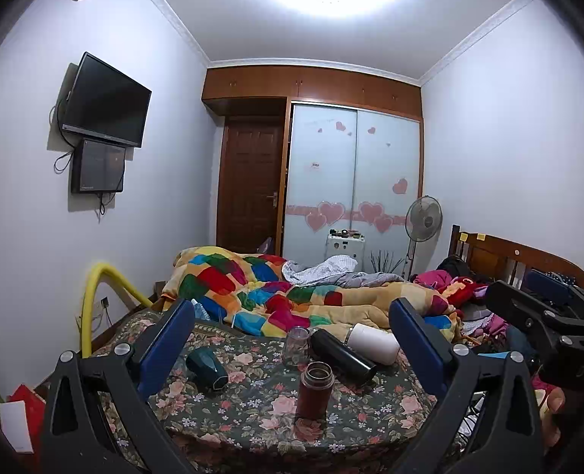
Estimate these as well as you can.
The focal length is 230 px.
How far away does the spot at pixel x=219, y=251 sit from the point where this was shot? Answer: about 1.267 m
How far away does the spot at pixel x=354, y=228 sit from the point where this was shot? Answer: about 2.443 m
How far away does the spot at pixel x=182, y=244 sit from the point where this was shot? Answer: about 2.330 m
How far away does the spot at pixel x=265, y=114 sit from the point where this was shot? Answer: about 2.803 m
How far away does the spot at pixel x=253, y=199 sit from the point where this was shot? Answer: about 3.066 m
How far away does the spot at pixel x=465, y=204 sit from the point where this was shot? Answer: about 1.517 m
